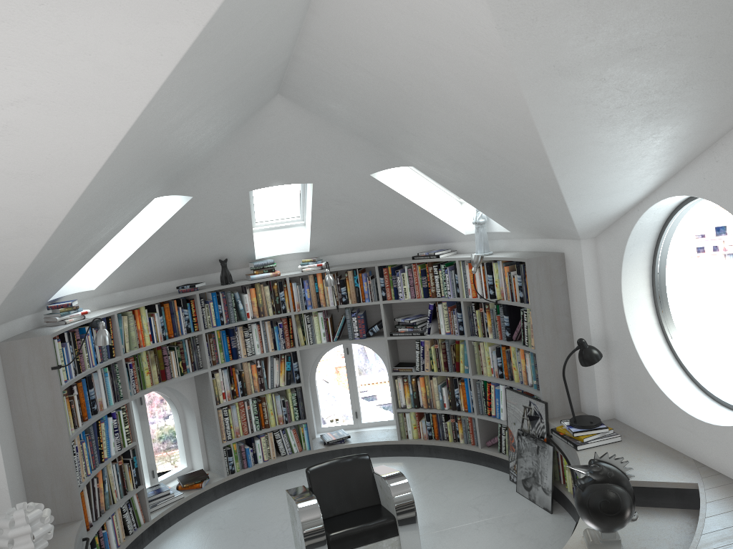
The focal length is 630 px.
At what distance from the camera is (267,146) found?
16.8ft

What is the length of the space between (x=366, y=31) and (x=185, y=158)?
5.77 ft

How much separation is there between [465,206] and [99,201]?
3740mm

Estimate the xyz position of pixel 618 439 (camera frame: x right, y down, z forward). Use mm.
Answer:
(1857, 1360, 4671)

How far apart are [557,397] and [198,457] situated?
3648 millimetres

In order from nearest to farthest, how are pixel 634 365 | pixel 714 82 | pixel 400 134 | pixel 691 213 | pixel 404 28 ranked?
pixel 404 28, pixel 714 82, pixel 400 134, pixel 634 365, pixel 691 213

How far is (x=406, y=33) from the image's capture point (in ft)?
8.54

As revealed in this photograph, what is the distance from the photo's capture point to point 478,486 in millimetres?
5760

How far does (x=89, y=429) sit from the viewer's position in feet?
16.3

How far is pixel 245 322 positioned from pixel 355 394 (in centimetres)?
158

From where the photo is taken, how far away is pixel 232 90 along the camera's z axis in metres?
3.20

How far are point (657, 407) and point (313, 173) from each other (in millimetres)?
3286

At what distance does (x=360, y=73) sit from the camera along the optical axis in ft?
11.1

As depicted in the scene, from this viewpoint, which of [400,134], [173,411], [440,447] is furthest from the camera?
[173,411]

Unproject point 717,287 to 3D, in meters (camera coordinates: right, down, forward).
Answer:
(11.34, 1.02, 20.50)

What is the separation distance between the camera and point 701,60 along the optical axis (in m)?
2.73

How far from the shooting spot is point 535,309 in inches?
206

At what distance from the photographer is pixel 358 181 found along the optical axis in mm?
5642

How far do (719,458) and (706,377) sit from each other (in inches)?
637

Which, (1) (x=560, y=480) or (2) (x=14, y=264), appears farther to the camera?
(1) (x=560, y=480)

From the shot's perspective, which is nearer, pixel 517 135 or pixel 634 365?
pixel 517 135

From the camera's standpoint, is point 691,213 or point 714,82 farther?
point 691,213

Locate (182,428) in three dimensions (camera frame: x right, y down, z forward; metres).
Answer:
(-1.90, 1.78, 6.53)
